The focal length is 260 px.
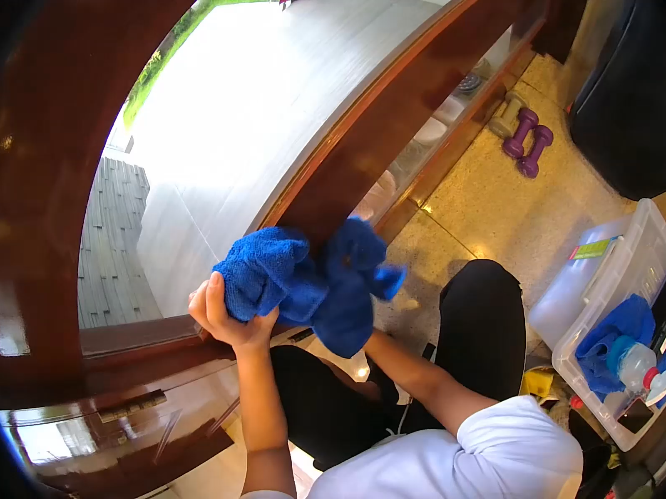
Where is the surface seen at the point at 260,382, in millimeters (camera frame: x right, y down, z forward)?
(-95, 170, 288)

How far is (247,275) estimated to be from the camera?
20.9 centimetres

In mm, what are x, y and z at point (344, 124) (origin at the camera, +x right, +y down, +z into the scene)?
(10, -120, 223)

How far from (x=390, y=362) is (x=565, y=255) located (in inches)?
23.29

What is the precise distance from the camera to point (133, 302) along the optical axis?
1.279 metres

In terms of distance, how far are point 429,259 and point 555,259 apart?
382 mm

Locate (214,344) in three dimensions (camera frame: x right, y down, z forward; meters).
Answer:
(-0.165, 0.131, 0.308)

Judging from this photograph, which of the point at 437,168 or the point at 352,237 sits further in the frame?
the point at 437,168

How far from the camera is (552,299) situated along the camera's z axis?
1.435 ft

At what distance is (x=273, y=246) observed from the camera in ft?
0.722

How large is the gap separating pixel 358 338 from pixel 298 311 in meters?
0.175

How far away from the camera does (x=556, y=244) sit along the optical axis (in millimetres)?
499

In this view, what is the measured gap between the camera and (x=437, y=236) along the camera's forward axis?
0.654 meters

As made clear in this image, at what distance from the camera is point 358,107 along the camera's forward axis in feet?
0.716

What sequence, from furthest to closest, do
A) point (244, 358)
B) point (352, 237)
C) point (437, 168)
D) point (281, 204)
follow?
point (437, 168) > point (352, 237) > point (244, 358) > point (281, 204)

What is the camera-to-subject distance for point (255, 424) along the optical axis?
28.2cm

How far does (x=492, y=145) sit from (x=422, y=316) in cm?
53.1

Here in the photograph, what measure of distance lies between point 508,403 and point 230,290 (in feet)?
1.034

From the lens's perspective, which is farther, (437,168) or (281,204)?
(437,168)

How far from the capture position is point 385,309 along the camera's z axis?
71.2cm

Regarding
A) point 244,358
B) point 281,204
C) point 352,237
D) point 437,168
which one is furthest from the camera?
point 437,168

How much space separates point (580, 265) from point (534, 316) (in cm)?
18.2
